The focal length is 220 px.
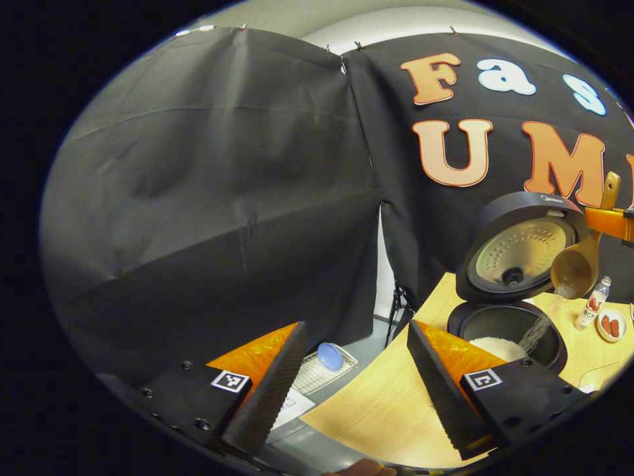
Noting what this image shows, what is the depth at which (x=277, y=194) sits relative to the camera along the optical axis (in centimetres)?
61.1

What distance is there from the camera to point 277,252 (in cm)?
61.9

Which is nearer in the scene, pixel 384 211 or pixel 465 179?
pixel 465 179

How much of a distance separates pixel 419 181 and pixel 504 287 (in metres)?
0.722

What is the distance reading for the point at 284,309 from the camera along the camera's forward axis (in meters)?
0.696

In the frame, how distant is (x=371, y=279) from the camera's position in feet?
3.825

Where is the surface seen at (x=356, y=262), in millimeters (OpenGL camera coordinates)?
(185, -131, -984)

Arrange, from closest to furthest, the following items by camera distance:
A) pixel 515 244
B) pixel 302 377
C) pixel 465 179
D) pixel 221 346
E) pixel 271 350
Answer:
1. pixel 271 350
2. pixel 515 244
3. pixel 221 346
4. pixel 465 179
5. pixel 302 377

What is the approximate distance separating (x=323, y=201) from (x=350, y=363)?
1.070 meters

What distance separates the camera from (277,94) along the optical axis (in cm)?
57.3

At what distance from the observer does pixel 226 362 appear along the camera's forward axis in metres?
0.091

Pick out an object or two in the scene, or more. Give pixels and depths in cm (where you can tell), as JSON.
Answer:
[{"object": "wooden spoon", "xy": [577, 264]}, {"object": "small bottle", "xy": [592, 305]}, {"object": "dark rice cooker", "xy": [508, 324], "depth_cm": 26.3}]

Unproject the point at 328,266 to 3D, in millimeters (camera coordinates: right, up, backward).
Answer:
(44, -129, -825)

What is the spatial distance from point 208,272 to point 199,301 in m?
0.092

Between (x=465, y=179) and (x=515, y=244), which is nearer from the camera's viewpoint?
(x=515, y=244)

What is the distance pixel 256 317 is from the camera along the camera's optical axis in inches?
23.83

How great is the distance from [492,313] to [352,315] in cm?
99.2

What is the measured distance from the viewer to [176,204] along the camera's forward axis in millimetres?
413
